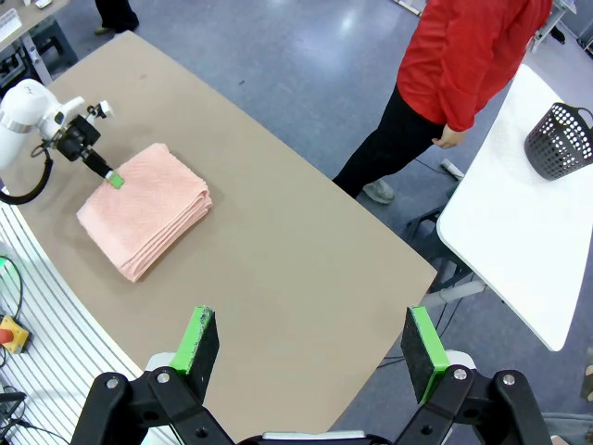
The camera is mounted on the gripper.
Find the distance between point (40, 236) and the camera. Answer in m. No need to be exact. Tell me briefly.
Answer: In camera coordinates, point (40, 236) has a depth of 0.6m.
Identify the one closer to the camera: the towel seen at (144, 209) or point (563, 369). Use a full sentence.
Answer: Of the towel seen at (144, 209) and point (563, 369), the lower depth value goes to the towel seen at (144, 209).
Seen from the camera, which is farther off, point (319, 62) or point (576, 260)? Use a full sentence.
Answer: Comparing point (576, 260) and point (319, 62), the more distant object is point (319, 62).
